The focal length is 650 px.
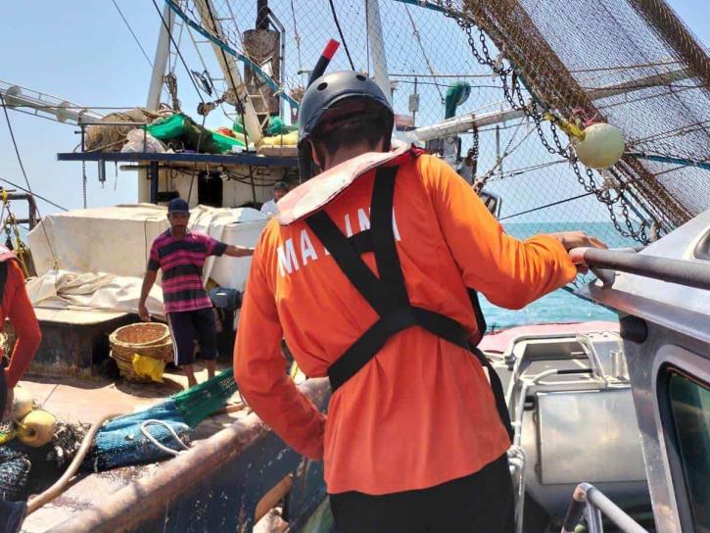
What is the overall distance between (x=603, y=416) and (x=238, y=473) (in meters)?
2.00

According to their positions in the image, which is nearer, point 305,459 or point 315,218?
point 315,218

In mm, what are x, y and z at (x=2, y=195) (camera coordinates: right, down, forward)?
(-4202, -847, 7609)

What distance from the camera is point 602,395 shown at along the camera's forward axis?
11.3 ft

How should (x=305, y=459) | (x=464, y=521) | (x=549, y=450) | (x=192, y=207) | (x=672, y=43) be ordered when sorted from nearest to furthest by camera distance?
1. (x=464, y=521)
2. (x=305, y=459)
3. (x=549, y=450)
4. (x=672, y=43)
5. (x=192, y=207)

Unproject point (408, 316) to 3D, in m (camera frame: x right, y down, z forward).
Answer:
(0.11, 0.11, 1.40)

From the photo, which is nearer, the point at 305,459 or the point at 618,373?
the point at 305,459

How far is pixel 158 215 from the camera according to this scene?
818 centimetres

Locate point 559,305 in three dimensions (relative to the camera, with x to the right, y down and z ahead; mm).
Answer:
(8598, 1628, 28003)

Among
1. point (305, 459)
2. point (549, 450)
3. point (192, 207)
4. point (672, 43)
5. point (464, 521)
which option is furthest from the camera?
point (192, 207)

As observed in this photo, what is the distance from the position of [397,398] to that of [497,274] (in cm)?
34

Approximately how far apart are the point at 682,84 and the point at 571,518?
541cm

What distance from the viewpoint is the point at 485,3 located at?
19.1 ft

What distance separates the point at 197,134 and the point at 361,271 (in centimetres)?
920

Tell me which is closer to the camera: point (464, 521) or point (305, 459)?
point (464, 521)

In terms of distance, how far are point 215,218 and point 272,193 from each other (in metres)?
2.56

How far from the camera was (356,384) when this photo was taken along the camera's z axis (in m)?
1.41

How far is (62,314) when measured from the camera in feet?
22.5

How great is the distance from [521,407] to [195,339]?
3.79m

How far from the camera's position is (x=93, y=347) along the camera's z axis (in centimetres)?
655

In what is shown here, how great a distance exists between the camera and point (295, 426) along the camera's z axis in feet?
5.50

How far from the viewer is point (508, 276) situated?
1.39m

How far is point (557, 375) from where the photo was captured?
419 cm
